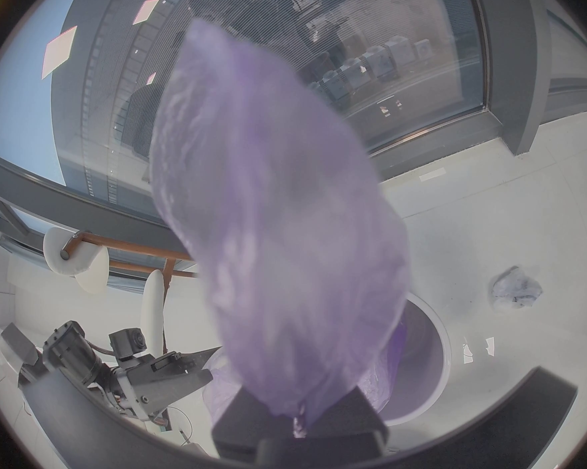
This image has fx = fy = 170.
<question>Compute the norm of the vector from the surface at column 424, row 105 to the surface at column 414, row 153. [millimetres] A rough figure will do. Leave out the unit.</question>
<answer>142</answer>
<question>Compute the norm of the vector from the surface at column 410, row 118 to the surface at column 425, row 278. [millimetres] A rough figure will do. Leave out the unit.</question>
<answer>441</answer>
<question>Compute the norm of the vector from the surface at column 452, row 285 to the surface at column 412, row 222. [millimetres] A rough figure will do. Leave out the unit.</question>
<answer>195</answer>
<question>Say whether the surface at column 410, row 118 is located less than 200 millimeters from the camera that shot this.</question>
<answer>no</answer>
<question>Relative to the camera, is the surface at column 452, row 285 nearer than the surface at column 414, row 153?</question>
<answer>yes</answer>
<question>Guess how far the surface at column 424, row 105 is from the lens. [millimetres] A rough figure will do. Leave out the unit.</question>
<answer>320</answer>
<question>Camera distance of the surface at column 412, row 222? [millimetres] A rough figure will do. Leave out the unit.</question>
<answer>408</answer>
